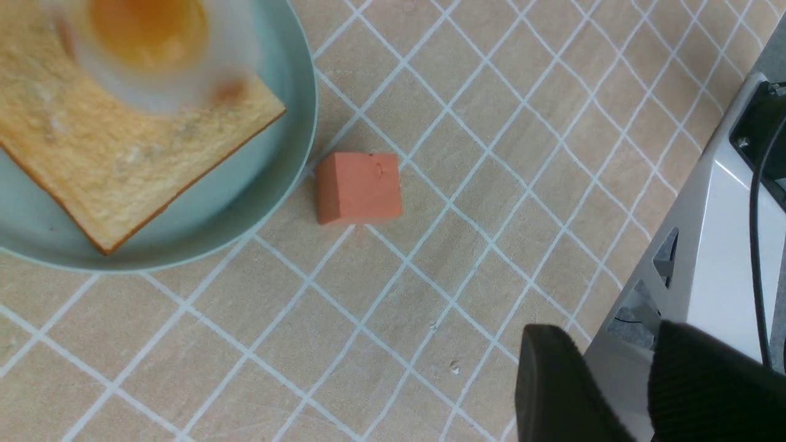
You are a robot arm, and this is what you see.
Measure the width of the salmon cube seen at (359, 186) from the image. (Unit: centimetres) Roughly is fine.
5 cm
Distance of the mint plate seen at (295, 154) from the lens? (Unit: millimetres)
295 mm
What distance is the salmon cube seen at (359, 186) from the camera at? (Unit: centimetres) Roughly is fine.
29 cm
